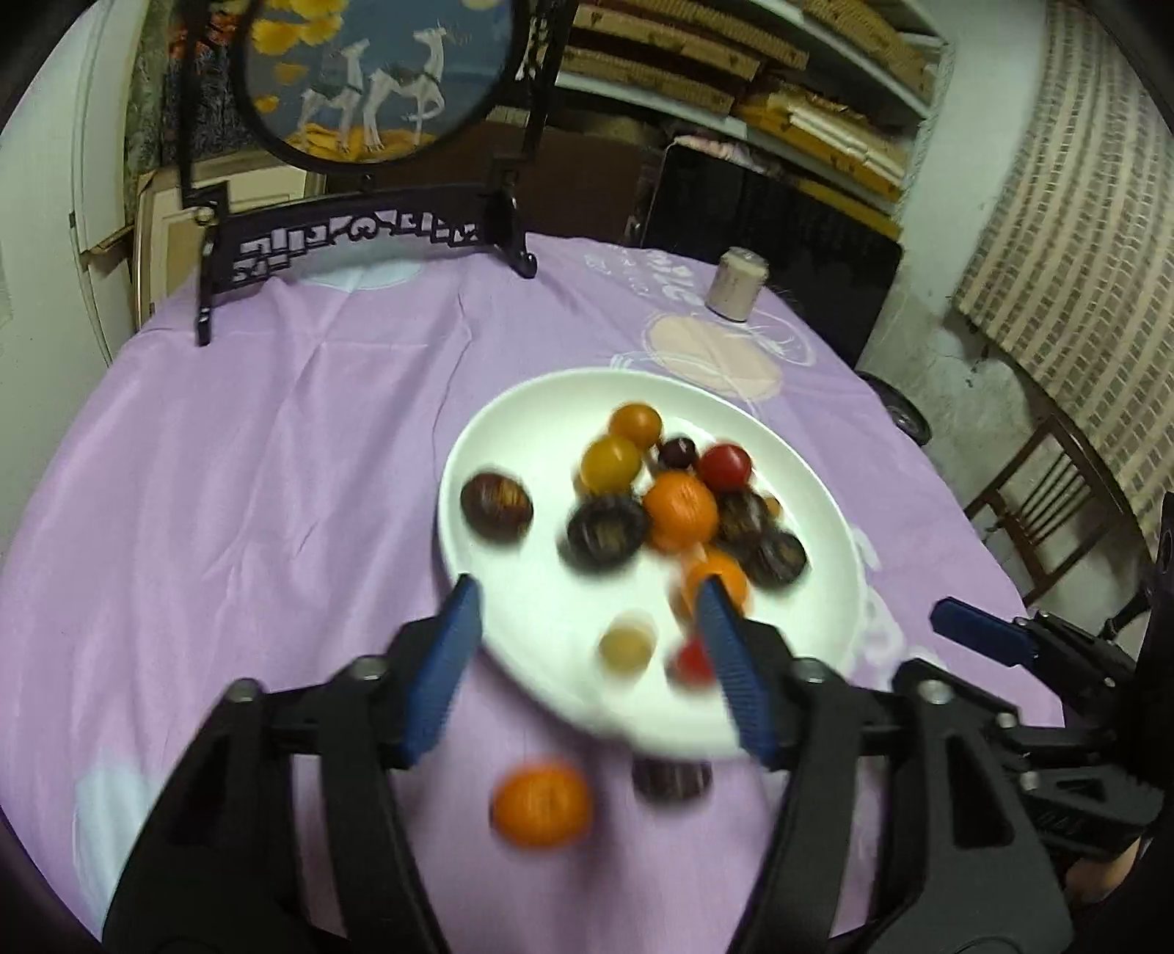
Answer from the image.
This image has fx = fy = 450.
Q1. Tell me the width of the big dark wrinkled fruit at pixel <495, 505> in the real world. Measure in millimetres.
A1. 38 mm

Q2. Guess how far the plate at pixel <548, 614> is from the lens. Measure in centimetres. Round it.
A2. 21 cm

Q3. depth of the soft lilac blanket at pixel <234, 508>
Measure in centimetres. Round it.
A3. 20 cm

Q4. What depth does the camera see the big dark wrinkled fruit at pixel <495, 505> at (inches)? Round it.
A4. 9 in

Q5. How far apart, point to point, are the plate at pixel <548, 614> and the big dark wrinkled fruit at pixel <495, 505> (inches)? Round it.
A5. 2 in

